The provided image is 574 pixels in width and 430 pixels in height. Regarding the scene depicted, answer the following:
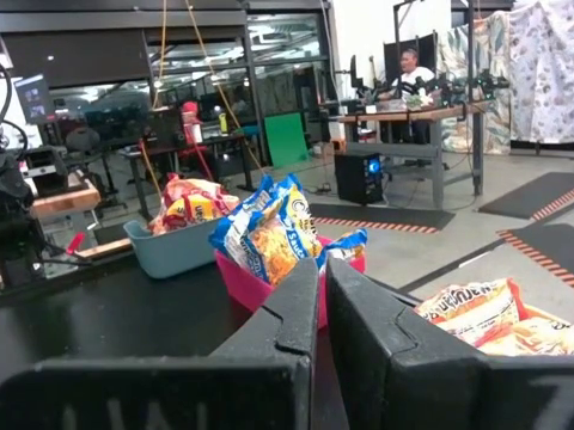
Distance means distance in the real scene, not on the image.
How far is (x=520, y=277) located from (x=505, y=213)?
1101mm

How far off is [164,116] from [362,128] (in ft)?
7.499

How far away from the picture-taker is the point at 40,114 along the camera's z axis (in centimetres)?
297.3

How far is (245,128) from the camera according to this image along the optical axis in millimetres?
5434

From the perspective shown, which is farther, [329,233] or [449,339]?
[329,233]

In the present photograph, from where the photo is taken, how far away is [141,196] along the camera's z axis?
188.52 inches

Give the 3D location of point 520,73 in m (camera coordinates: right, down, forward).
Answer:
(2.808, -1.701, 4.592)

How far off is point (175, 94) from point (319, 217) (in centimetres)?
268.0

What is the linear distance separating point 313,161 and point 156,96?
8.124 ft

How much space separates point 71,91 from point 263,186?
480.2 centimetres

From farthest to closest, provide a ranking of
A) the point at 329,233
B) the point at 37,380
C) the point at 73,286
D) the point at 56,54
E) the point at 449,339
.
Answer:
the point at 56,54 → the point at 329,233 → the point at 73,286 → the point at 449,339 → the point at 37,380

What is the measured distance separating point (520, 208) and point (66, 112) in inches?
185.08

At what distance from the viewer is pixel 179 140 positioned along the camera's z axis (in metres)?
4.640

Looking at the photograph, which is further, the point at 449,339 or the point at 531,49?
the point at 531,49

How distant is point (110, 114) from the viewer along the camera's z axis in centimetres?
460.5

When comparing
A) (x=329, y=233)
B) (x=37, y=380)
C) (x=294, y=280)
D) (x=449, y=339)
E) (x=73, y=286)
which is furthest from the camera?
(x=329, y=233)

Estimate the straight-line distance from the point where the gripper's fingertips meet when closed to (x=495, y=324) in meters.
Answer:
0.176

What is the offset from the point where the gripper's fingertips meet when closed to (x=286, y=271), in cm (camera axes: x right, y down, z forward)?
(-1.2, 4.4, 31.8)

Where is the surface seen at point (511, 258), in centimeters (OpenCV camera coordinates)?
(136.1, 26.5, 233.7)

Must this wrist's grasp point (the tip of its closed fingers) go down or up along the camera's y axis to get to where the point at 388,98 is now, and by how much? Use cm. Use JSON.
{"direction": "up", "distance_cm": 117.1}

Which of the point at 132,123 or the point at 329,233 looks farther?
the point at 132,123

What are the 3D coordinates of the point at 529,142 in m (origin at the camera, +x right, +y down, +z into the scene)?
(3.013, -0.900, 4.769)

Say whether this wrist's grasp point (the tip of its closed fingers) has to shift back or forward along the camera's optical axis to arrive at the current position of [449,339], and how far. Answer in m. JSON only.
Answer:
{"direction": "back", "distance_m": 0.045}

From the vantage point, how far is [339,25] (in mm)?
5339

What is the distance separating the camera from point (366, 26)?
199.83 inches

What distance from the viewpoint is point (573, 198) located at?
311.2cm

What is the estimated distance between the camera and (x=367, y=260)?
2592mm
